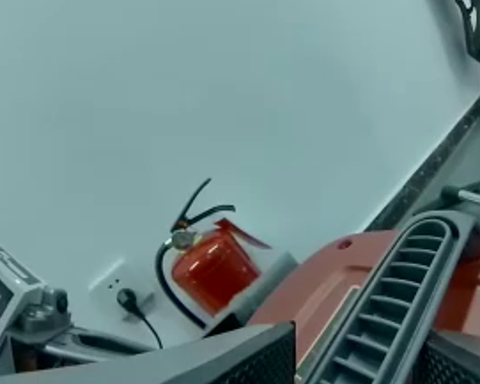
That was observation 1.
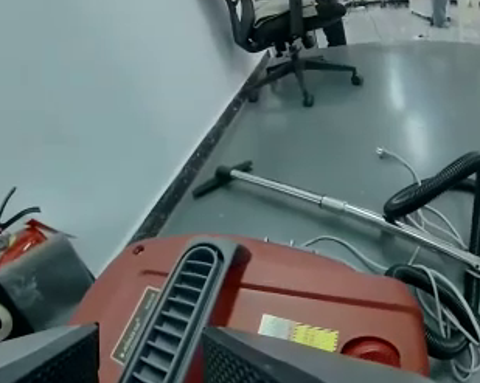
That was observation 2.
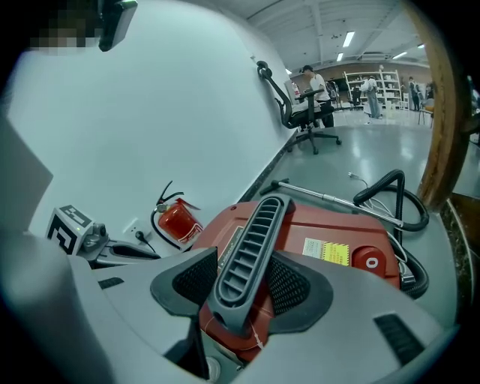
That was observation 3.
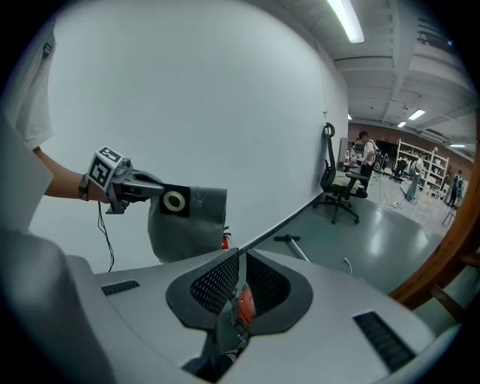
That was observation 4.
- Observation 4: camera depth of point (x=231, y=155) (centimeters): 61.3
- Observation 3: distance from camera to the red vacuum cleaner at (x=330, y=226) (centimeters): 10.1
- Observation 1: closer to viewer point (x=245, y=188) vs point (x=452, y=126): point (x=245, y=188)
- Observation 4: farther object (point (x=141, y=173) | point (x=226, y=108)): point (x=226, y=108)
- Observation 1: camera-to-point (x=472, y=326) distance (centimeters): 7.7
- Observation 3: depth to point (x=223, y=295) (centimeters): 6.2
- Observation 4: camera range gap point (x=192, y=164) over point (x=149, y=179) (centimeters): 25.5
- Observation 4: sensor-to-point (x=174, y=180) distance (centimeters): 48.7
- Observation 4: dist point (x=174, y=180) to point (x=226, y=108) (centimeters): 44.2
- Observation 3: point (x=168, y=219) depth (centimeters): 38.1
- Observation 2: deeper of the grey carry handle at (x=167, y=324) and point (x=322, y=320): point (x=322, y=320)
